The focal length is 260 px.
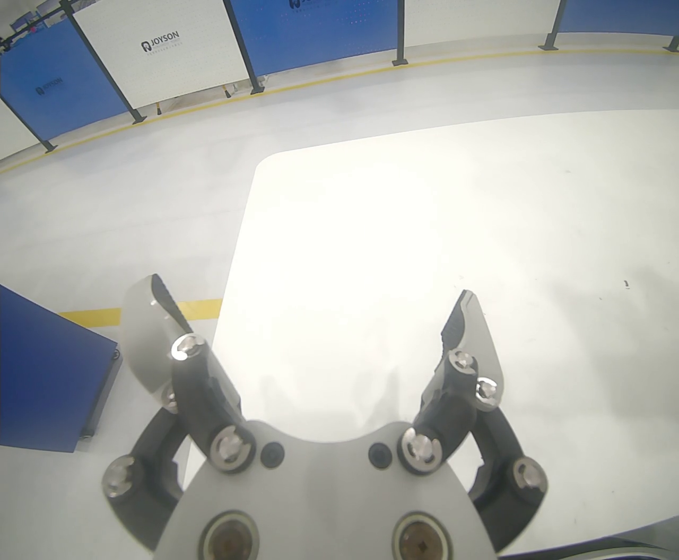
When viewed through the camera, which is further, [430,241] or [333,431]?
[430,241]

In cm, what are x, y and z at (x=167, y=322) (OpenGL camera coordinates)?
(-5.4, -1.4, -8.3)

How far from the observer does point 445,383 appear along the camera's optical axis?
2.97 inches

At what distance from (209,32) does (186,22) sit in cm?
20.7

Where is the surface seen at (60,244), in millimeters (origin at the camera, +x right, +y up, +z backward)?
(-1966, 256, -1728)

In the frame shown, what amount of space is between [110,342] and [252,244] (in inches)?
47.63

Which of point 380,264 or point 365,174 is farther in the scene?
point 365,174

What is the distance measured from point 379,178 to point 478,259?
21.2 cm

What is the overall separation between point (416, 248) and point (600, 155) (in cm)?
37.3

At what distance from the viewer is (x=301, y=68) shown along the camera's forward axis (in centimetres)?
260.7

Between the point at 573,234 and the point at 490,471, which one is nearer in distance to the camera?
the point at 490,471

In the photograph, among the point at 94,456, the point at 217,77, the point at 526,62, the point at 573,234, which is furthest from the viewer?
the point at 217,77

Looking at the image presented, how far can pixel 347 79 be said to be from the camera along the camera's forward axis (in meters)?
2.377

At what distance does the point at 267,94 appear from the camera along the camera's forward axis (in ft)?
8.225

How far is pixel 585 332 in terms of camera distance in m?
0.243

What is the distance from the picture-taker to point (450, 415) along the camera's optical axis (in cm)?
6.8

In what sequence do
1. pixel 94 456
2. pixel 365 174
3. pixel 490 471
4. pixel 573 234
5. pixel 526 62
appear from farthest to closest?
pixel 526 62 → pixel 94 456 → pixel 365 174 → pixel 573 234 → pixel 490 471

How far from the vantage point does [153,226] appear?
1634mm

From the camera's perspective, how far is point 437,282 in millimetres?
303

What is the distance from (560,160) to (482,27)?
288.0 cm

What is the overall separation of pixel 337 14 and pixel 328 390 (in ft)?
9.974

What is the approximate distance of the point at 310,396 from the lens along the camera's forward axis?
10.05 inches

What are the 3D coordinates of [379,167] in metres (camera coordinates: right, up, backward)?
(0.088, 0.199, -0.447)
